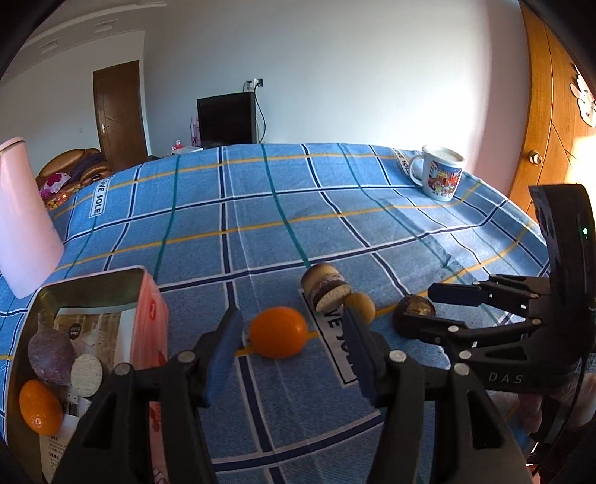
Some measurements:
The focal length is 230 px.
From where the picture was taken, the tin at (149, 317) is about 130 millimetres away.
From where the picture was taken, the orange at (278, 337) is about 137 millimetres away.
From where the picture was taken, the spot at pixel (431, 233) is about 270 millimetres away.
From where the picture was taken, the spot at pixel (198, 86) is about 1735 millimetres away.
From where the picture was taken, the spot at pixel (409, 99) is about 827 millimetres away.
